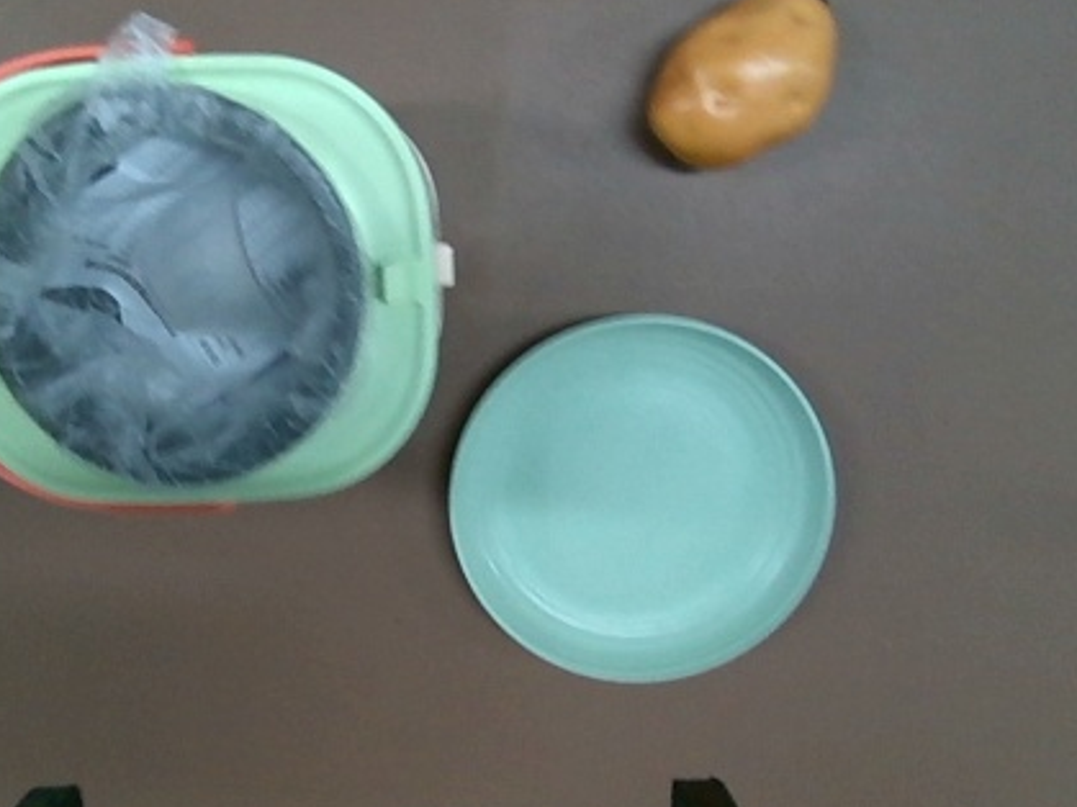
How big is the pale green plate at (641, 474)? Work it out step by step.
Real size ≈ 19.8 cm
Opposite edges: (451, 498), (834, 498)
Apparent size = 834 − 451 = 383 px
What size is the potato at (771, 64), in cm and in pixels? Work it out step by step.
Real size ≈ 8.9 cm
Opposite edges: (650, 125), (837, 32)
Apparent size = √((837 − 650)² + (125 − 32)²) = 209 px
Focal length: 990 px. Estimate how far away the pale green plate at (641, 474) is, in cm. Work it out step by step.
Depth = focal length × real size / apparent size = 990 × 19.8 / 383 = 51.2 cm
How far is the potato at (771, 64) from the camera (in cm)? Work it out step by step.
Depth = focal length × real size / apparent size = 990 × 8.9 / 209 = 42.2 cm
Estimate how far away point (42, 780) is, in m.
0.594
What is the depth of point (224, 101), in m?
0.324
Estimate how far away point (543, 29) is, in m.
0.486
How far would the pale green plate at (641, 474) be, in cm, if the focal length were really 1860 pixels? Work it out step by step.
Depth = focal length × real size / apparent size = 1860 × 19.8 / 383 = 96.2 cm
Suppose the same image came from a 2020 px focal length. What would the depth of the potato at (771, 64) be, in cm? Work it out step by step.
Depth = focal length × real size / apparent size = 2020 × 8.9 / 209 = 86.0 cm
